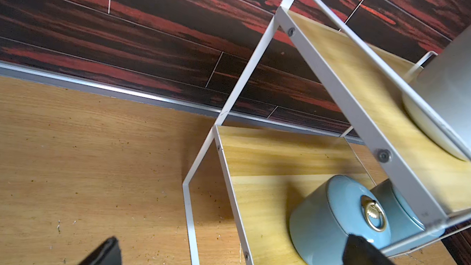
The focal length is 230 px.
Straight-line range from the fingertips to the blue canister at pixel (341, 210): 16.7 centimeters.
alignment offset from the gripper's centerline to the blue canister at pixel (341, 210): Right: 10.5 centimeters and down: 8.7 centimeters.
